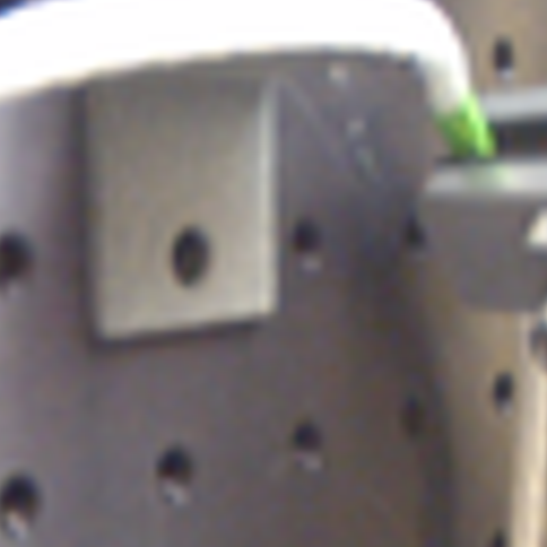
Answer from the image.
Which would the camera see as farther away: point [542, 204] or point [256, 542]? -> point [256, 542]
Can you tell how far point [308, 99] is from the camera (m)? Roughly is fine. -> around 0.15 m
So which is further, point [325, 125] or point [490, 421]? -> point [490, 421]
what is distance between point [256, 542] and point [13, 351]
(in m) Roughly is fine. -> around 0.05 m
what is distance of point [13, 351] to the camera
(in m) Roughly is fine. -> around 0.12 m
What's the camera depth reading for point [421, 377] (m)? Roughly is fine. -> around 0.17 m
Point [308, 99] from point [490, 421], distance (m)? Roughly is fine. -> around 0.07 m
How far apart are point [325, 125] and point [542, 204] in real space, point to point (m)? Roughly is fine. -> around 0.05 m
